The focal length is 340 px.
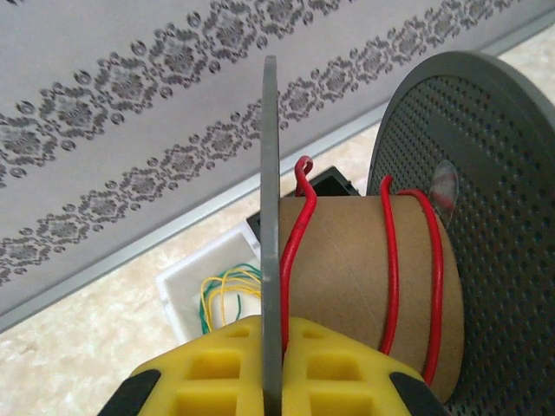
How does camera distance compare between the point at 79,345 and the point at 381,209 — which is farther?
the point at 79,345

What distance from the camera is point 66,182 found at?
396mm

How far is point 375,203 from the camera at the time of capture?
132 millimetres

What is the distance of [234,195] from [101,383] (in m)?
0.299

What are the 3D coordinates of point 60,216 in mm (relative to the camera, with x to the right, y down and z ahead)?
(-268, 7, 429)

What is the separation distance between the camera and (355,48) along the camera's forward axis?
44.4 cm

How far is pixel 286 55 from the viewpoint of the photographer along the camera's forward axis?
0.405m

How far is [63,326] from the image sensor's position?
45.9cm

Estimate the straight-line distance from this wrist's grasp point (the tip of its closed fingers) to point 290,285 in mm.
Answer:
21

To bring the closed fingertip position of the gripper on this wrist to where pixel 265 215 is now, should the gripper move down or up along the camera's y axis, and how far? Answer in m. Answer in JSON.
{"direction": "up", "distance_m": 0.033}

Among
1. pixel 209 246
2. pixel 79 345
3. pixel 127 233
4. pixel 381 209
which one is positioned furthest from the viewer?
pixel 127 233

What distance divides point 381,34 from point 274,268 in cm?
47.8

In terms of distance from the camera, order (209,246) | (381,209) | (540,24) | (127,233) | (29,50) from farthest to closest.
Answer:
(540,24) → (127,233) → (209,246) → (29,50) → (381,209)

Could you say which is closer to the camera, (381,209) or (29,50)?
(381,209)

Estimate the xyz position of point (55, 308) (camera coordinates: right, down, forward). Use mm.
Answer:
(-303, 137, 475)

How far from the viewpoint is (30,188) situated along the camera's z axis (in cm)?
38.1

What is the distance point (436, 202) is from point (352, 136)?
417 millimetres

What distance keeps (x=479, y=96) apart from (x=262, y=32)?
0.324m

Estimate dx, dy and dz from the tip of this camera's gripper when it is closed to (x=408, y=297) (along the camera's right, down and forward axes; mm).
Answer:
(44, -5, 19)

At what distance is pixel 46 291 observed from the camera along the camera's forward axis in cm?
51.2

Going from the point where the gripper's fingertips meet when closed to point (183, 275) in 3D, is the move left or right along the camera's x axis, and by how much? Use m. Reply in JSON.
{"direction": "left", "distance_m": 0.101}

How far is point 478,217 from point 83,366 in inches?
19.07

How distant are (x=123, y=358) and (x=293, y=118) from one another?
0.389 metres

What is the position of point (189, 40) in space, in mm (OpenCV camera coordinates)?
(-82, -171, 340)

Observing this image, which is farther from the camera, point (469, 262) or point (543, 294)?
point (469, 262)

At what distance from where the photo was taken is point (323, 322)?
111 mm

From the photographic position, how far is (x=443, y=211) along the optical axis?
120 millimetres
